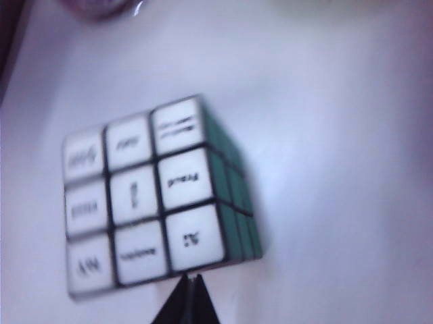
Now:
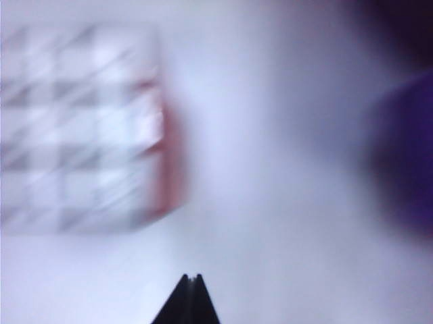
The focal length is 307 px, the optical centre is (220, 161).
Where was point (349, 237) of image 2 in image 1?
out of view
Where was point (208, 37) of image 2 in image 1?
[340, 67]
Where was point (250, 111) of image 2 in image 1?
[385, 138]
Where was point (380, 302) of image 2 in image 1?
out of view
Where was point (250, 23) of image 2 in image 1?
[385, 52]
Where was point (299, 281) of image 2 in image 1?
out of view
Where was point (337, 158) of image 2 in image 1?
out of view
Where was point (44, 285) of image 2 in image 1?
hidden
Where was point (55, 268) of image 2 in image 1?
hidden
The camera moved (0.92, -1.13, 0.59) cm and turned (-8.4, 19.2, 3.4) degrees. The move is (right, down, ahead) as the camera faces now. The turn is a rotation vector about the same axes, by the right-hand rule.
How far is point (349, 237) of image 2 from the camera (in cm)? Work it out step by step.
In image 1: out of view, so can't triangulate
Depth: about 14.2 cm
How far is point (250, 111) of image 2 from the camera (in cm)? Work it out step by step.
In image 1: (385, 138)
Lens distortion: small
Without the rotation = (385, 138) rotated by (8.4, -19.2, -3.4) degrees = (268, 91)
Shift in y = 91 - 111 = -20 px
Pixels from centre = 91 - 161 = -70 px
Depth = (focal length * move down - pixels from centre * move ahead) / shift = (307 * (-1.13) - (-70) * 0.59) / (-20) = (-346.91 - (-41.3)) / (-20) = -305.61 / (-20) = 15.3 cm
